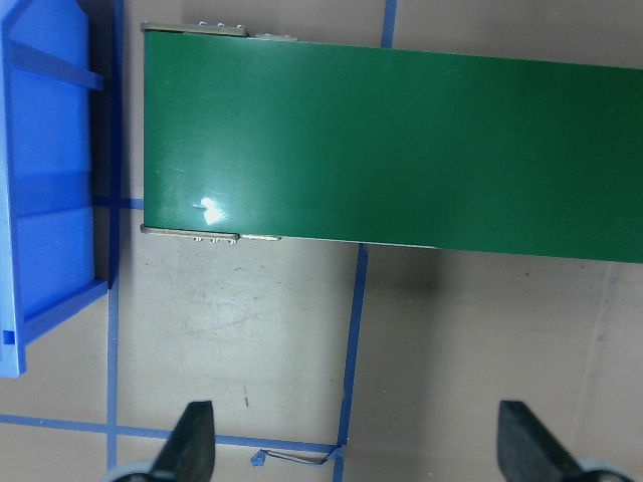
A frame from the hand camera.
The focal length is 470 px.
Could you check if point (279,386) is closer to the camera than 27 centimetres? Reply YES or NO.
NO.
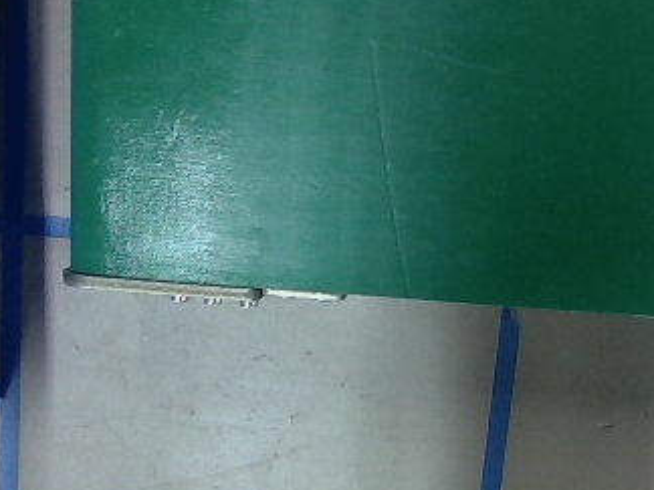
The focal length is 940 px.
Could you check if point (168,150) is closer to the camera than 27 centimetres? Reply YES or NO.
NO.
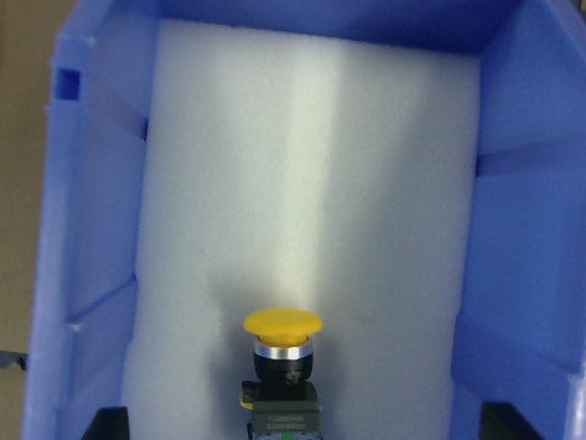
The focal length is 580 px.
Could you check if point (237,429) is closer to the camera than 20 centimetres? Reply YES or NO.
NO.
